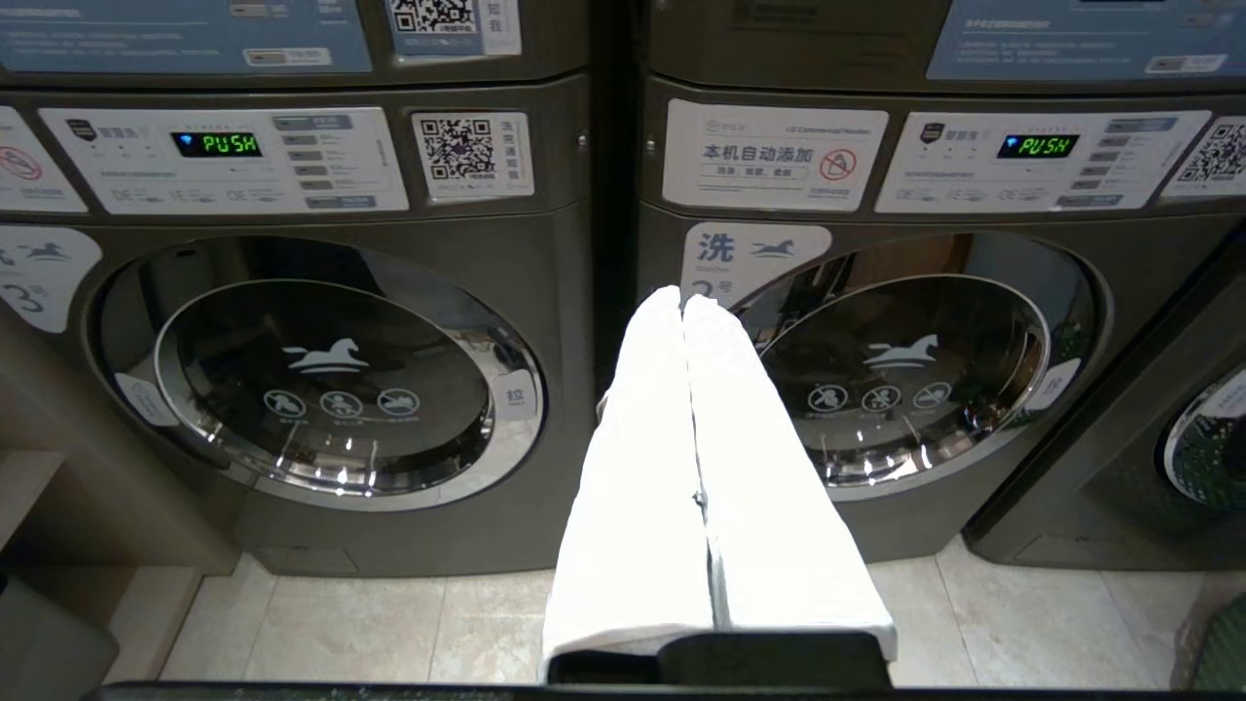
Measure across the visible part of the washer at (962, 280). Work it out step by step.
True span ≈ 63.5 cm
Edges: (639, 280), (1185, 280)
Span in the image = 1185 − 639 = 546 px
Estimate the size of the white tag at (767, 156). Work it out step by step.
True span ≈ 19.0 cm
Edges: (665, 151), (873, 163)
Span in the image = √((873 − 665)² + (163 − 151)²) = 208 px
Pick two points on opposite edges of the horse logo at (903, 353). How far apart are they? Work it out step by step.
True span ≈ 8.0 cm
Edges: (864, 360), (927, 350)
Span in the image = √((927 − 864)² + (360 − 350)²) = 64 px
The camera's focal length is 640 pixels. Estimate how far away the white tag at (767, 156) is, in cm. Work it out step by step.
Distance = focal length × true span / span in the image = 640 × 19.0 / 208 = 58.5 cm
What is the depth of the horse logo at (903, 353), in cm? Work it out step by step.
Distance = focal length × true span / span in the image = 640 × 8.0 / 64 = 80.0 cm
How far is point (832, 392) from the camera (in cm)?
86.3
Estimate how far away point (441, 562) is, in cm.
118.4
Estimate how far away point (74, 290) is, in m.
0.664
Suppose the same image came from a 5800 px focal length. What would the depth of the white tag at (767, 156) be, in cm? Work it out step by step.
Distance = focal length × true span / span in the image = 5800 × 19.0 / 208 = 529.8 cm
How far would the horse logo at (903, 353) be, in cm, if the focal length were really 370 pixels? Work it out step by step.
Distance = focal length × true span / span in the image = 370 × 8.0 / 64 = 46.2 cm
